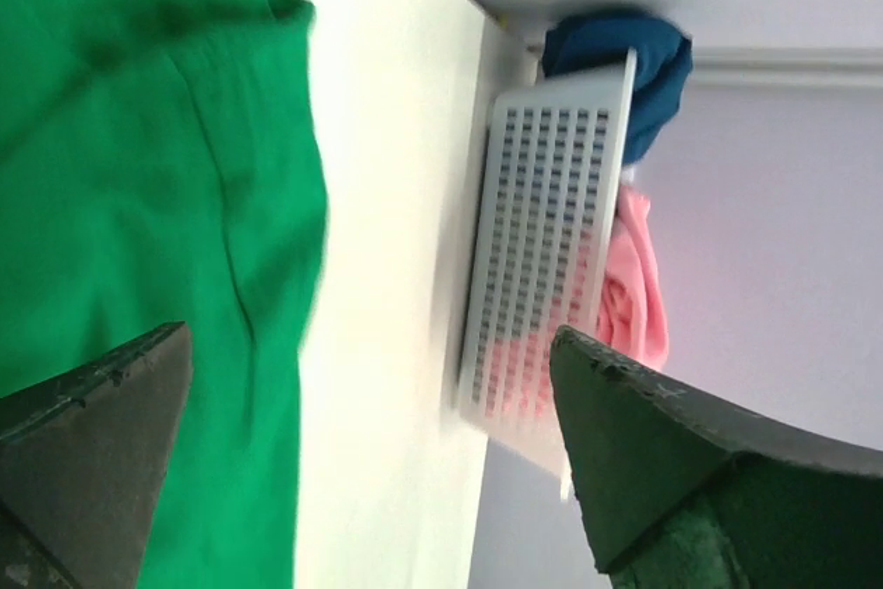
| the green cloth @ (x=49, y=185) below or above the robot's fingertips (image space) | above |
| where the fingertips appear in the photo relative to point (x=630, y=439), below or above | above |
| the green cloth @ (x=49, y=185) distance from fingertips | 0.086 meters |
